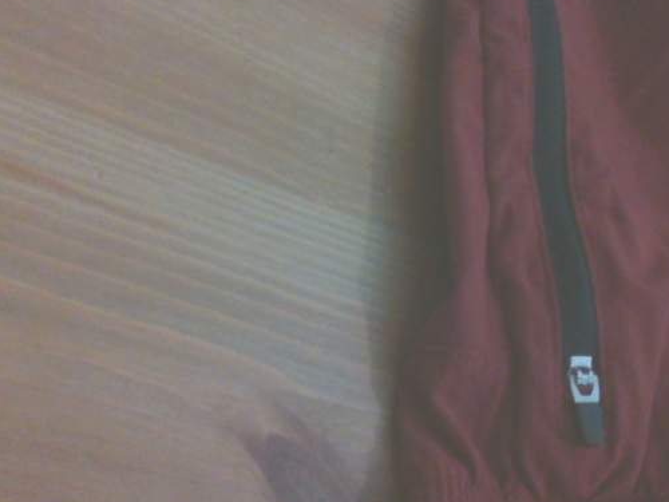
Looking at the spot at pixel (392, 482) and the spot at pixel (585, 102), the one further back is the spot at pixel (585, 102).
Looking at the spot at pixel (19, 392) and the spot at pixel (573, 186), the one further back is the spot at pixel (573, 186).
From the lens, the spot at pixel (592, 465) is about twenty centimetres away.
